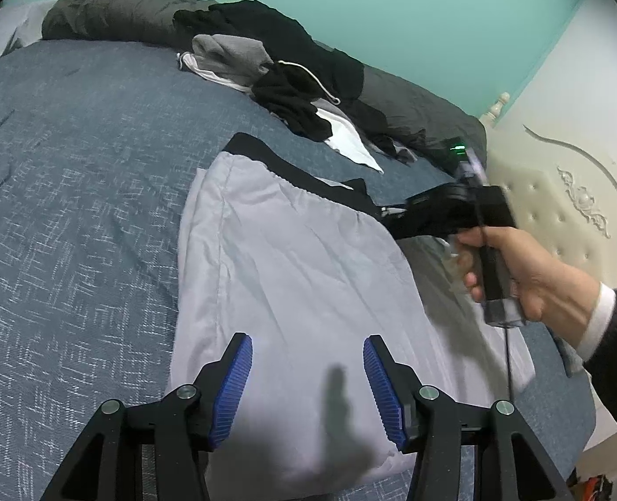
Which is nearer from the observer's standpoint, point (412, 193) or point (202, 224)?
point (202, 224)

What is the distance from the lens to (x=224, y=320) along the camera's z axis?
0.461 feet

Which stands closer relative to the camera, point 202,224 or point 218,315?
point 218,315

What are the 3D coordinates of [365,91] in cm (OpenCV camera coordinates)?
(18.9, -52.9, 76.7)

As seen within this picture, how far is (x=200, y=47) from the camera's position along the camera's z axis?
1.450ft

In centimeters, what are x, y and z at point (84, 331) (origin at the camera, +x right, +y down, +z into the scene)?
(-13.3, 4.6, 11.2)

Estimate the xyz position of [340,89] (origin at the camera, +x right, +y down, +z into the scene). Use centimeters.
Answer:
(8.9, -44.7, 64.5)

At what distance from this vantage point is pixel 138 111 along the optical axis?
0.283 m

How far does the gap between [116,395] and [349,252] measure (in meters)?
0.215

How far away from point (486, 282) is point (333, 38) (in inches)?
42.30

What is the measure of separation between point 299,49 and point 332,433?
74.3 cm

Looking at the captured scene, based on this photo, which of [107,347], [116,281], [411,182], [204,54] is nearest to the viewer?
[107,347]

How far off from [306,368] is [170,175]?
0.217 metres

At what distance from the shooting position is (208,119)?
1.145ft

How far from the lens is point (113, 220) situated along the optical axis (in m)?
0.170

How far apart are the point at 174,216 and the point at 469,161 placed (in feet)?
0.871

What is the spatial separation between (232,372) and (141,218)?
16.2 centimetres

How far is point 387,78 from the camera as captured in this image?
0.812 meters

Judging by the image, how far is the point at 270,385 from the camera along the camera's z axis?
13.4 centimetres

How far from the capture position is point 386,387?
0.268 feet

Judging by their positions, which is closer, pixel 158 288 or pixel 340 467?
pixel 340 467

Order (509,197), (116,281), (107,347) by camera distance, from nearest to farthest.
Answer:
(107,347) < (116,281) < (509,197)

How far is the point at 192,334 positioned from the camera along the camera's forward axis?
0.410 ft
